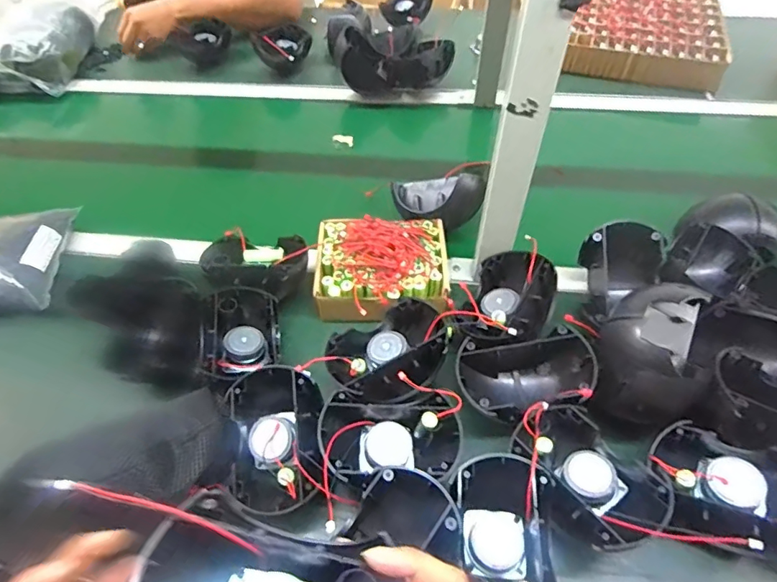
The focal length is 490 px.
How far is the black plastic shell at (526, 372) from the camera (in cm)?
52.4
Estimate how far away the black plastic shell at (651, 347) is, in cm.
49.2
